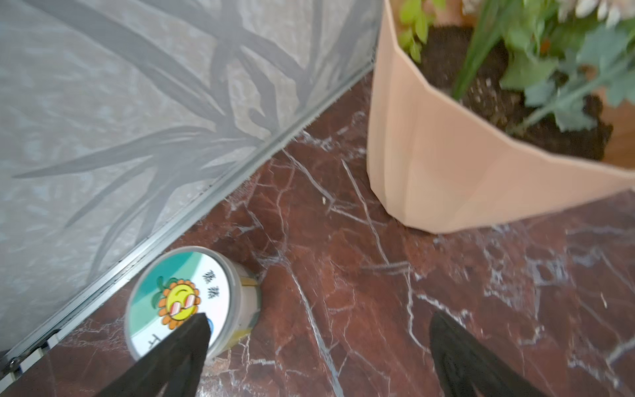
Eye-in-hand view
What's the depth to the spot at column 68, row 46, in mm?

Roughly 164 mm.

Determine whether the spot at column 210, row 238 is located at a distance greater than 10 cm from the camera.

Yes.

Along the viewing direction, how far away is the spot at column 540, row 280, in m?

Roughly 0.251 m.

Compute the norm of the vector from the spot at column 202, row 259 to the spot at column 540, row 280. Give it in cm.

Roughly 35.5 cm.

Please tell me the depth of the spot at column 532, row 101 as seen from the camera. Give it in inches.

Roughly 6.5 in.

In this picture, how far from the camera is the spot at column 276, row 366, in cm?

Roughly 22.5 cm.

